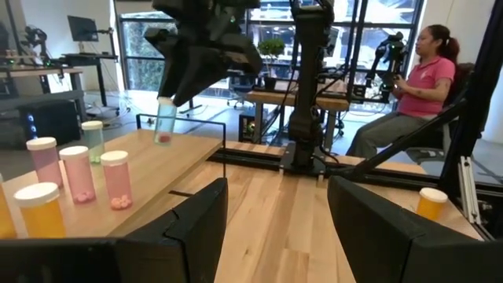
Query: Using a camera-centered coordinate system with x right, y down, z forward, where is the pink medicine bottle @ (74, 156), in cm?
Result: (-19.5, 1.3, 27.3)
